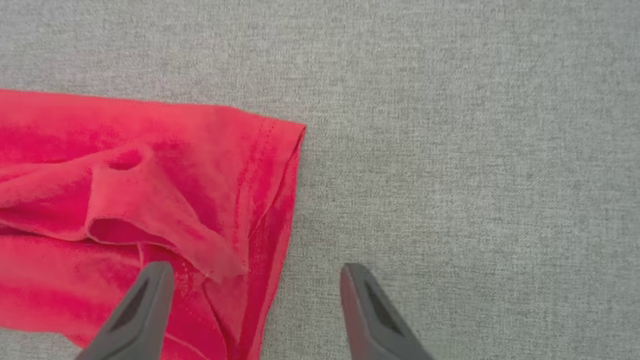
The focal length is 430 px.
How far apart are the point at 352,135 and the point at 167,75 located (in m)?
0.092

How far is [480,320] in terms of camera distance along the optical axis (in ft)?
0.580

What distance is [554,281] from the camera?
180mm

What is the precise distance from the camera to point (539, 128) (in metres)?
0.191

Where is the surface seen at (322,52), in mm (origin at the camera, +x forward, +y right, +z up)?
(200, 0, 58)

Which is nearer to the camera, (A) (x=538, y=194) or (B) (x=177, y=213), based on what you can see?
(B) (x=177, y=213)

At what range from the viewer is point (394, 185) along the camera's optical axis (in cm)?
18.6

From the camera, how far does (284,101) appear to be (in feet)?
0.638

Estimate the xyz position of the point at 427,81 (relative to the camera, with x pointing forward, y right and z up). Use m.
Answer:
(0.196, 0.045, 0.042)

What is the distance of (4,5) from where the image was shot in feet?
0.678

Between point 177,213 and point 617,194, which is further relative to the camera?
point 617,194

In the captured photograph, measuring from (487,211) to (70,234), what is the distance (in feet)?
0.542

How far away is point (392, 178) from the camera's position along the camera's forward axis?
18.7 cm

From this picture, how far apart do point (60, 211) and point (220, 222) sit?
0.064 m

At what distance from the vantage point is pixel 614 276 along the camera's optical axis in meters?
0.180

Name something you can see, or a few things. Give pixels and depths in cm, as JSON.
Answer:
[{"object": "red hem", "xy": [277, 218], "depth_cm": 17.8}]

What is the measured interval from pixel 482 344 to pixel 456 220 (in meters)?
0.050
